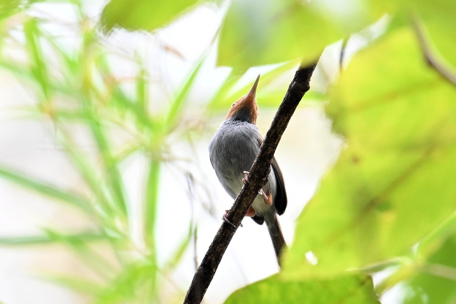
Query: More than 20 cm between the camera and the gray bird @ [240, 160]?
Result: yes
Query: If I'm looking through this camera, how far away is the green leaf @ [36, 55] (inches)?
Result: 14.8 in
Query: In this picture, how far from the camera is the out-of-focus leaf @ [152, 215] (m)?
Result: 0.395 m
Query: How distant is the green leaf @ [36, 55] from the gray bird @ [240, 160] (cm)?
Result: 13.2 cm
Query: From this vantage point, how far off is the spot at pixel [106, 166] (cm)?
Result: 40.9 cm
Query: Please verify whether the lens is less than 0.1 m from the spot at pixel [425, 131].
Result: no
